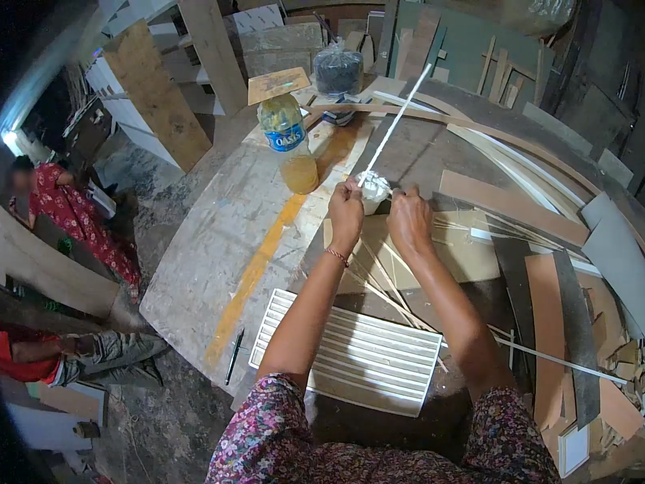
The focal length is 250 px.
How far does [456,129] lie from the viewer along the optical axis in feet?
1.960

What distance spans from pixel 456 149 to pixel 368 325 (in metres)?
0.523

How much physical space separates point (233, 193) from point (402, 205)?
53.1cm

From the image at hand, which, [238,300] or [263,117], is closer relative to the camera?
[263,117]

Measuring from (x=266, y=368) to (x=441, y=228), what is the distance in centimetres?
42.8

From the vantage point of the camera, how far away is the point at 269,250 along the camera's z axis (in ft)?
1.960

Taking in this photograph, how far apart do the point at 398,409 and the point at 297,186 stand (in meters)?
0.547

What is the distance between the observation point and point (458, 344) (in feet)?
0.914

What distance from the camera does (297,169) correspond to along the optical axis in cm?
56.9

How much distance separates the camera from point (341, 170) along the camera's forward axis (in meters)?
0.657

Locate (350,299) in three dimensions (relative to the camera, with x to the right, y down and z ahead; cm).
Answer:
(5.2, 11.0, 46.1)

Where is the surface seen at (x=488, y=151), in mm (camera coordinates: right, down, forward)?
(464, -267, 558)

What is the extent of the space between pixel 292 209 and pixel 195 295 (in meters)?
0.343

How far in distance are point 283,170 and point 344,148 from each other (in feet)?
0.732

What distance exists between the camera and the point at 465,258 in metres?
0.445

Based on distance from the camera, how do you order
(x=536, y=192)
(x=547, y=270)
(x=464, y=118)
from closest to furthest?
1. (x=547, y=270)
2. (x=536, y=192)
3. (x=464, y=118)

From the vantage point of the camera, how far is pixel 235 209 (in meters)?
0.668

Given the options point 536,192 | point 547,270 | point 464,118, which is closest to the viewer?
point 547,270

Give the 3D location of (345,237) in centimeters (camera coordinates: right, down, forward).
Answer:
(3.3, -0.6, 35.8)

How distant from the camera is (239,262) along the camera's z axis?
1.968 feet

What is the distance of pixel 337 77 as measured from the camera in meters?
0.778

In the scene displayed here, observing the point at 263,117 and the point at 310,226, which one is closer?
the point at 263,117
